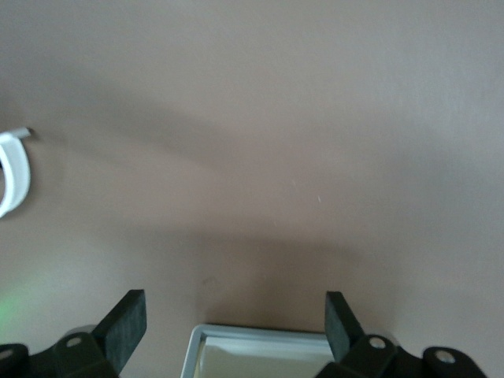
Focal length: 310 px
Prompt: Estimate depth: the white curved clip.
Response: roughly 12.6 inches

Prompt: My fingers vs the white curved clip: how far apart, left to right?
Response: 9.7 inches to the left

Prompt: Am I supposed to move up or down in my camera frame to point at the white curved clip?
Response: up

